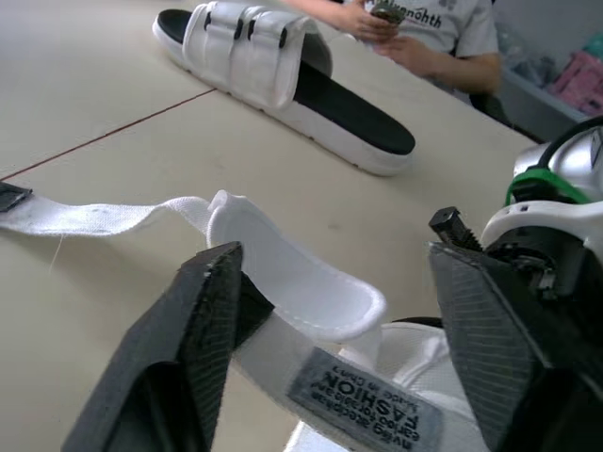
Tell me how far into the scene the grey FASHION label at pixel [363, 396] sits, measured from the camera. Answer in centimeters. Return JSON.
=> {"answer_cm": 8.3}
closer one? the surface at [443, 35] / the surface at [265, 381]
Return JSON.
=> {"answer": "surface at [265, 381]"}
Let me know the depth of the surface at [166, 304]. Answer in centimeters. Return JSON.
=> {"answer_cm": 6.9}
how far away is the surface at [224, 53] from the camera in this shot
Answer in centimeters. Return JSON.
=> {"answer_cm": 31.0}
what is distance of the surface at [139, 114] to the camera
Answer in centimeters. Return JSON.
=> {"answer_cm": 26.3}
Could you estimate how far the surface at [370, 192] is from the camera? Answer in centimeters. Return JSON.
=> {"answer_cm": 30.6}
Compute the depth of the surface at [516, 237] in camera coordinates. Answer in centimeters. Return JSON.
=> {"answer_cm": 17.8}
